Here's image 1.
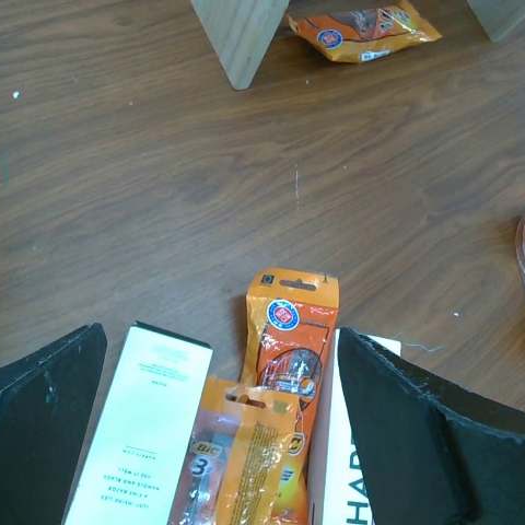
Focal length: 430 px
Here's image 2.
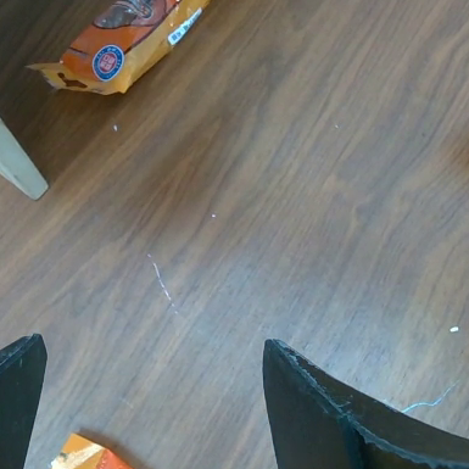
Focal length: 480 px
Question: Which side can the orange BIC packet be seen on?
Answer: Left

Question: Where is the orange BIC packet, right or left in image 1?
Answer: Right

